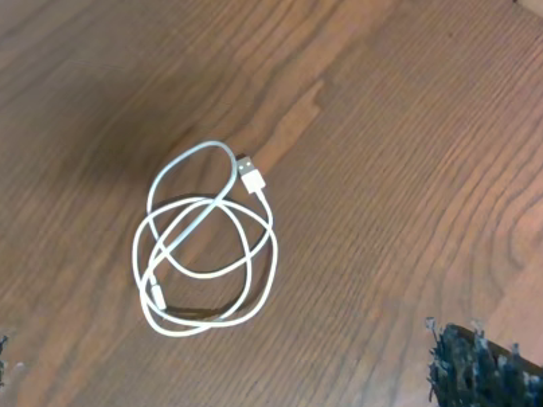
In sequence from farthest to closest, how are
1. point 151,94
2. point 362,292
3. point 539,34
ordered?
point 539,34, point 151,94, point 362,292

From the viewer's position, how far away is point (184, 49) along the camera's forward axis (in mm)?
354

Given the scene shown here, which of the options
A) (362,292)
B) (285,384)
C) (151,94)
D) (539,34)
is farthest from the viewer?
(539,34)

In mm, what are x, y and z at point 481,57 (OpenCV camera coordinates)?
(163, -115, 372)

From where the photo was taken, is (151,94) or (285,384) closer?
(285,384)

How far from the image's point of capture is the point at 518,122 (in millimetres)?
359

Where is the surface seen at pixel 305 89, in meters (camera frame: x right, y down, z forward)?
(0.025, -0.090, 0.352)

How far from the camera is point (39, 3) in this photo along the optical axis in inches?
14.04

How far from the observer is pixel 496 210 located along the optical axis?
13.29 inches

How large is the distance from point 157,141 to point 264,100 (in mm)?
89

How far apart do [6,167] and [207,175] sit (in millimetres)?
159

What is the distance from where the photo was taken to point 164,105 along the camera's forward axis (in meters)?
0.339

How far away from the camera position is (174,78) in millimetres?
346

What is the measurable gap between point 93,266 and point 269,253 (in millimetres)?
127

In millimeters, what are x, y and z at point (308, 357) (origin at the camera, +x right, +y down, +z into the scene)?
(24, 104, 297)

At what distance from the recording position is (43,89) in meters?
0.334

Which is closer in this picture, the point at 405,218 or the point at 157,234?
the point at 157,234

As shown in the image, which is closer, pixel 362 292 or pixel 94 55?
pixel 362 292

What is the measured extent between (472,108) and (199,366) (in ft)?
0.918

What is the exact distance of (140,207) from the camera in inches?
12.37

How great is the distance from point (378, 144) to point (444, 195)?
2.34 inches

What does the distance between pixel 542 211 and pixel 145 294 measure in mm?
288

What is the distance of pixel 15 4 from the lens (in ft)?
1.163
